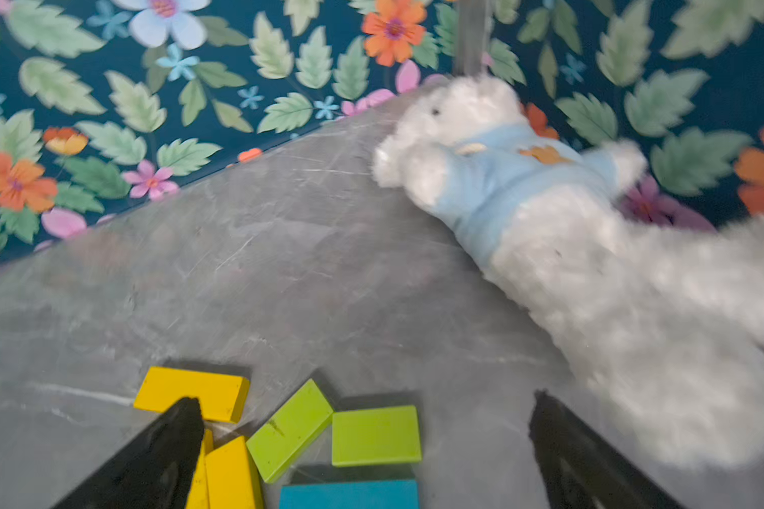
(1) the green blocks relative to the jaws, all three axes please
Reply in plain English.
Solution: Move the gripper 1.4 cm to the right, 13.8 cm down and 8.7 cm forward.
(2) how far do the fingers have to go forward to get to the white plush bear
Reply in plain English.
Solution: 10.4 cm or so.
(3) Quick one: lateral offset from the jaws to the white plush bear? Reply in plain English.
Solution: Around 11.7 cm to the right.
